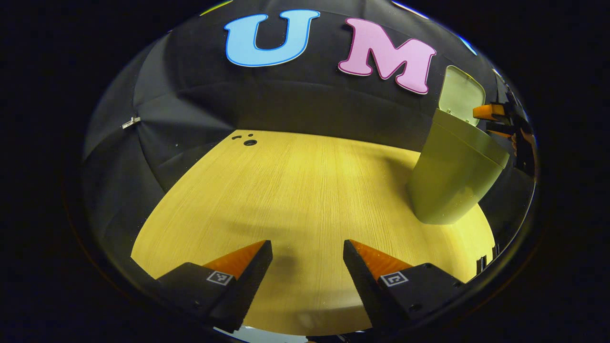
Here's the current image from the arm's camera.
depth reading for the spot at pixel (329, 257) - 0.238m
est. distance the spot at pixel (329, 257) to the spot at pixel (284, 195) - 0.193m
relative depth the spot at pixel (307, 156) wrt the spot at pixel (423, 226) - 0.228m
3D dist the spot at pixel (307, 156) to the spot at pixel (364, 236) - 0.342m
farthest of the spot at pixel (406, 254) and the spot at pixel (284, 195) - The spot at pixel (284, 195)
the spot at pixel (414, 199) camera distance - 0.345m
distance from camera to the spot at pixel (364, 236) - 0.278m
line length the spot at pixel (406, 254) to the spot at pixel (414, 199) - 0.188m
